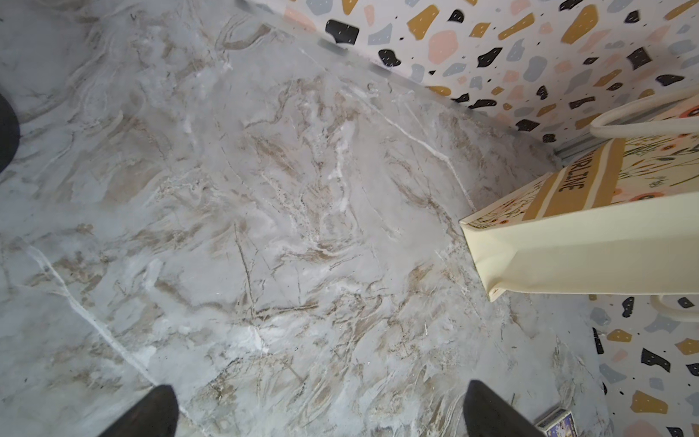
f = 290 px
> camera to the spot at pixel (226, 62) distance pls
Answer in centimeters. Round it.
Around 37 cm
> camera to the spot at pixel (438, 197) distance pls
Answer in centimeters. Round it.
Around 52 cm
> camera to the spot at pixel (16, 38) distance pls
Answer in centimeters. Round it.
Around 26 cm
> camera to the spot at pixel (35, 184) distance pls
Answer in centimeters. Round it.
Around 24 cm
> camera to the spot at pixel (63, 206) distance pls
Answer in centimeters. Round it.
Around 24 cm
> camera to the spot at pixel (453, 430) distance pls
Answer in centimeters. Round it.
Around 41 cm
